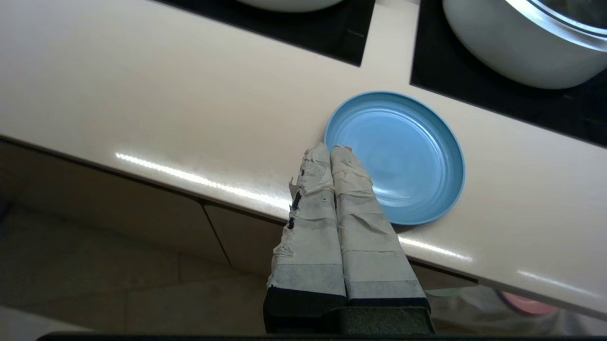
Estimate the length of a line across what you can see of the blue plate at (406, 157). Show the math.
Real span ≈ 19.5 cm
Endpoints: (354, 96), (449, 209)
Span in the image = √((449 − 354)² + (209 − 96)²) = 148 px
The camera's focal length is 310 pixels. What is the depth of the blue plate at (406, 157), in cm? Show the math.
Depth = focal length × real span ÷ span in the image = 310 × 19.5 ÷ 148 = 40.8 cm
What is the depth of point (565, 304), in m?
0.398
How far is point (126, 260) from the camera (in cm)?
111.5
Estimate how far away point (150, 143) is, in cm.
38.4
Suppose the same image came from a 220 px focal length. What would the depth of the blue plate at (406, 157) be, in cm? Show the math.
Depth = focal length × real span ÷ span in the image = 220 × 19.5 ÷ 148 = 29.0 cm
